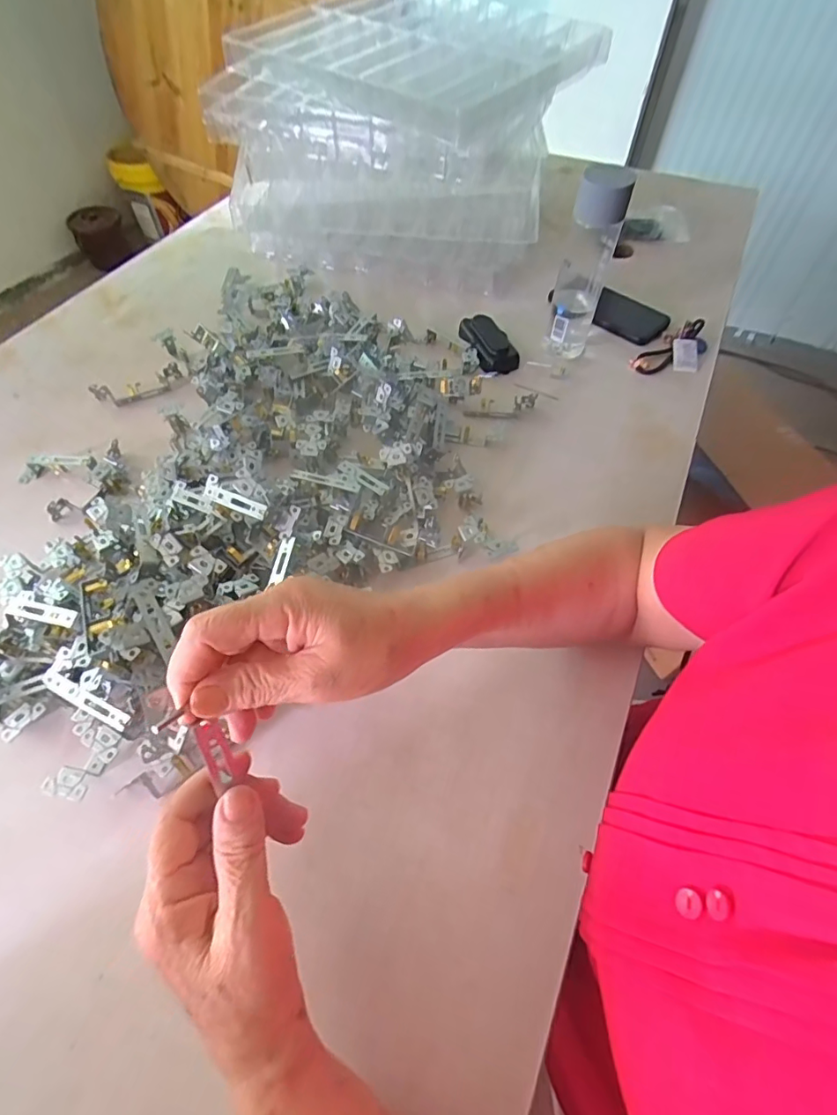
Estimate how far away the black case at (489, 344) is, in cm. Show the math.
Edge pixels: (470, 317), (508, 374)
Actual size ≈ 9.3 cm
Apparent size = sqrt((508 - 470)^2 + (374 - 317)^2) = 69 px
Focal length ≈ 500 px
Depth = focal length * actual size / apparent size = 500 * 9.3 / 69 = 67.4 cm
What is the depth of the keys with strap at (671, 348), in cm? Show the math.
Edge pixels: (631, 369), (704, 320)
Actual size ≈ 11.7 cm
Apparent size = sqrt((704 - 631)^2 + (369 - 320)^2) = 88 px
Depth = focal length * actual size / apparent size = 500 * 11.7 / 88 = 66.5 cm
